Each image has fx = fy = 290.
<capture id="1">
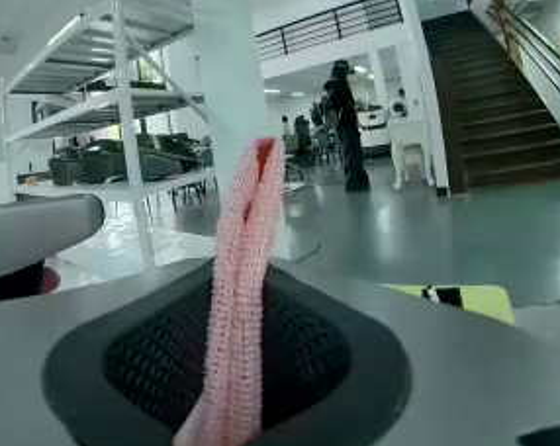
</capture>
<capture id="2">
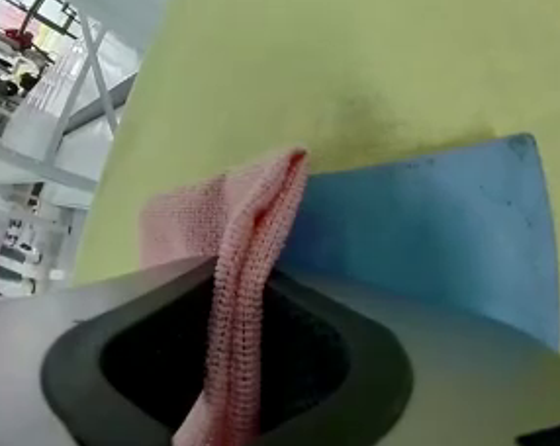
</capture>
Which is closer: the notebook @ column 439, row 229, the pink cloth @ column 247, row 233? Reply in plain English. The nearer one is the notebook.
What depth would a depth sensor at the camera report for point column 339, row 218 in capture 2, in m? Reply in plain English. 0.10 metres or so.
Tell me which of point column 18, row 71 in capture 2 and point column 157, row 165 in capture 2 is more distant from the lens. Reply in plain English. It's point column 18, row 71 in capture 2.
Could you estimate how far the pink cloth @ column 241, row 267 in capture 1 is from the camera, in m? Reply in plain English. I'd estimate 0.10 metres.
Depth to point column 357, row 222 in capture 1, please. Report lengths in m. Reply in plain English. Approximately 2.52 metres.
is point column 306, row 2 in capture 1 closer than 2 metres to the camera nope
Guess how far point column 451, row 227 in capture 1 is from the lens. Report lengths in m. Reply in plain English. The camera is 2.05 metres from point column 451, row 227 in capture 1.
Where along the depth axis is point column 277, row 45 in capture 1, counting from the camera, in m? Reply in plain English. 5.82 metres or so.
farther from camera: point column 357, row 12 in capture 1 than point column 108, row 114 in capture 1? yep
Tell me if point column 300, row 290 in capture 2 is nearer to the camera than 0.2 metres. yep
